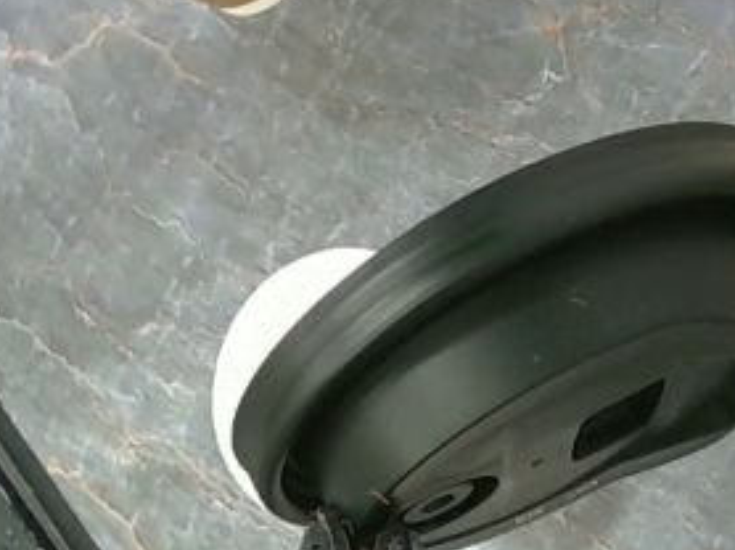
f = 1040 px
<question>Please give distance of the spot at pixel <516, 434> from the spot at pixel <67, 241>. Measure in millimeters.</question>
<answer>I get 422 mm.</answer>
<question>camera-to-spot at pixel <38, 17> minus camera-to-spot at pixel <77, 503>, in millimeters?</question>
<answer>It's 98 mm farther away.</answer>
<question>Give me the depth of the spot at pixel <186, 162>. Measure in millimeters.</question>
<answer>Approximately 495 mm.</answer>
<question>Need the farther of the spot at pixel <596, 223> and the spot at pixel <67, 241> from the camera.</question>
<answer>The spot at pixel <67, 241> is farther.</answer>
